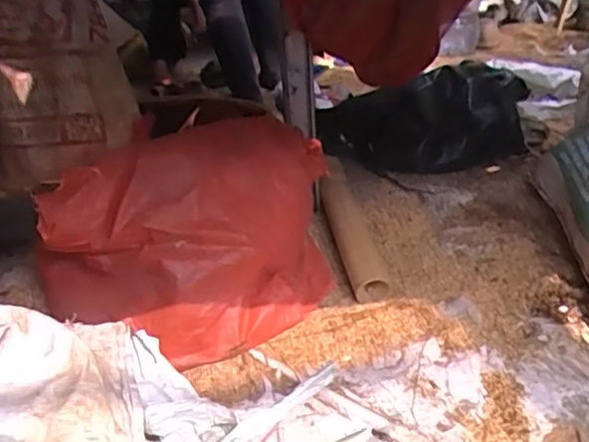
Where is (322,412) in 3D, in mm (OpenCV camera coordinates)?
(46, 308, 978)

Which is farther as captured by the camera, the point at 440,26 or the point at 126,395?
the point at 440,26

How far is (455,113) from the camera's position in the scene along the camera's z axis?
1.529m

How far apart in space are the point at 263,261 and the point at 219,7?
3.552 ft

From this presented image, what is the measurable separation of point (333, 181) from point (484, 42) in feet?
4.311

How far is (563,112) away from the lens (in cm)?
182.1

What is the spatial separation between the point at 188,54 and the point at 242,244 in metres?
1.635

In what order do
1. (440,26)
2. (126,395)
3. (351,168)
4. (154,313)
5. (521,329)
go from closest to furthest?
(126,395)
(154,313)
(521,329)
(440,26)
(351,168)

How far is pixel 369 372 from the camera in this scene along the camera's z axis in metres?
1.045

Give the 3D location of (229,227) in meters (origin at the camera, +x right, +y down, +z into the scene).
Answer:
(-0.109, 0.011, 1.018)

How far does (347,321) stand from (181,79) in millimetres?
1504

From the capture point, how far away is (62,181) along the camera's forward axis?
3.167 ft

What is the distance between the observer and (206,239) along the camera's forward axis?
1.005 m

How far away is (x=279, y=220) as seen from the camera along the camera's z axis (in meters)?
1.089

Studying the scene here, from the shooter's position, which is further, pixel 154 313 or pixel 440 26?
pixel 440 26

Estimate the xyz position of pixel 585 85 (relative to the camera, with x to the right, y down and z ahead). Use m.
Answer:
(0.717, -0.334, 1.500)

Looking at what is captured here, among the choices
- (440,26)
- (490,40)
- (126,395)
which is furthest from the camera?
(490,40)

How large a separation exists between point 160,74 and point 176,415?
1.697 metres

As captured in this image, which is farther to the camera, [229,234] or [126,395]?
[229,234]

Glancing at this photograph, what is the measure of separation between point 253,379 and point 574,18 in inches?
90.57

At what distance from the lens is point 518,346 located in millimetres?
1072

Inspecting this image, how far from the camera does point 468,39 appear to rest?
7.748 ft

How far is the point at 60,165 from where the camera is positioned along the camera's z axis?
101.5 centimetres
